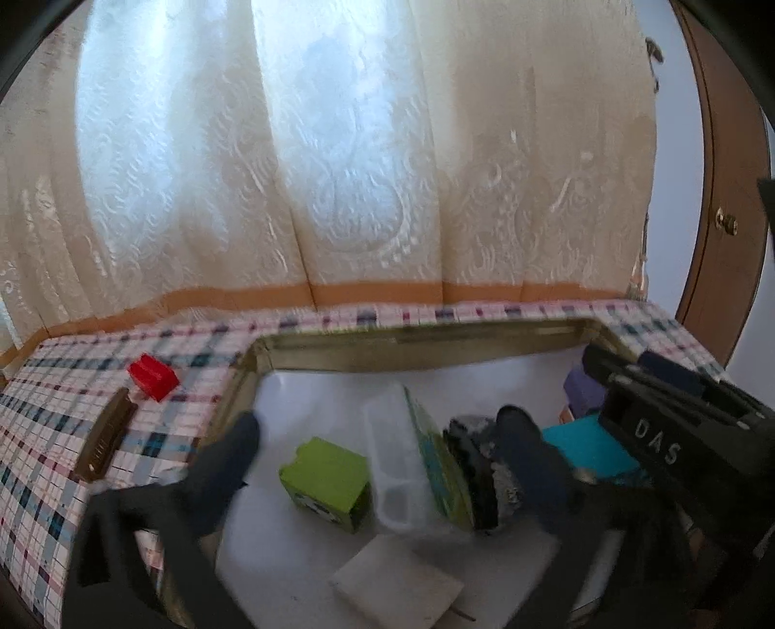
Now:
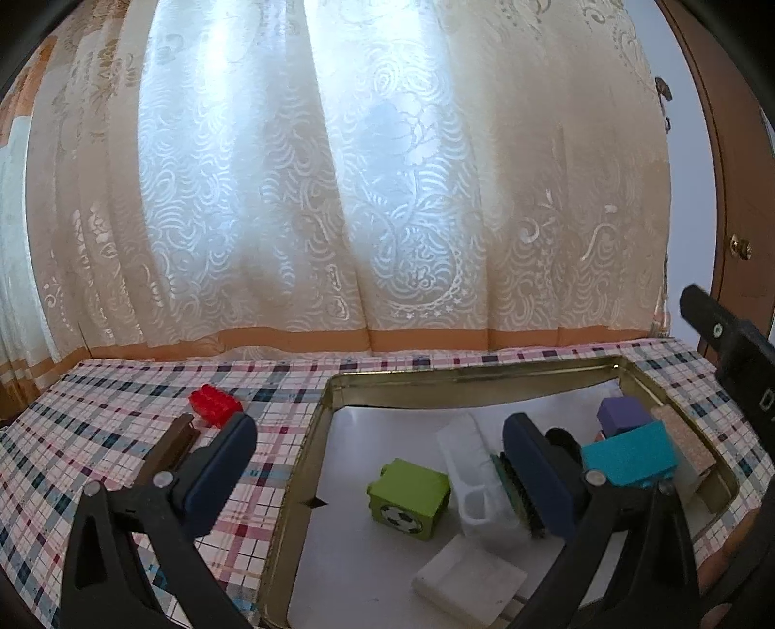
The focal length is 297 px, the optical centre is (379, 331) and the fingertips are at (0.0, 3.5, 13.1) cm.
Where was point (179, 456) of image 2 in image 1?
[117, 433]
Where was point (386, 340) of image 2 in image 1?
[329, 294]
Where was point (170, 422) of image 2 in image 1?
[110, 397]
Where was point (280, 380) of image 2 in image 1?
[217, 343]
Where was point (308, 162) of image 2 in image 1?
[238, 107]
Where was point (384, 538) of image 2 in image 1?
[305, 527]
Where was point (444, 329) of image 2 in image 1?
[392, 281]
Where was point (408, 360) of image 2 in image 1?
[352, 316]
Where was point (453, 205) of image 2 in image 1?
[399, 144]
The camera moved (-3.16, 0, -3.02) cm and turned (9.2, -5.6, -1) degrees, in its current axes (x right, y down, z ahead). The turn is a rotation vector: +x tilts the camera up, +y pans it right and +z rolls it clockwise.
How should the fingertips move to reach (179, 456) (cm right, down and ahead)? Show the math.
Match in image 1: (117, 433)
Lens distortion: too large to triangulate
Depth by eye: about 20.1 cm
Right of the camera: about -17.6 cm
Down from the camera: about 11.1 cm
Offset = (right, down, depth) - fingertips = (-17.6, 11.1, 20.1) - (0.0, 3.5, 13.1) = (-17.6, 7.6, 7.0) cm
Between the fingers? no
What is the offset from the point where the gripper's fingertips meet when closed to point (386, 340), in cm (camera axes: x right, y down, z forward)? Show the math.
Match in image 1: (329, 294)
Lens distortion: small
With the camera's turn undone = (329, 294) rotated by (-9.2, 5.6, 1) degrees = (359, 341)
Shift in x = 359 - 386 = -27 px
Pixels from centre = 359 - 379 = -20 px
Depth = (focal length * move right - pixels from centre * move ahead) / shift = (297 * (-3.16) - (-20) * (-3.02)) / (-27) = (-938.52 - 60.4) / (-27) = -998.92 / (-27) = 37.0 cm
Right of the camera = (x - centre x) * depth / focal length = (386 - 379) * 37.0 / 297 = 0.9 cm
Down from the camera = (y - centre y) * depth / focal length = (340 - 331) * 37.0 / 297 = 1.1 cm
Offset = (right, down, depth) - fingertips = (0.9, 1.1, 37.0) - (0.0, 3.5, 13.1) = (0.9, -2.4, 23.9) cm
Between the fingers? no
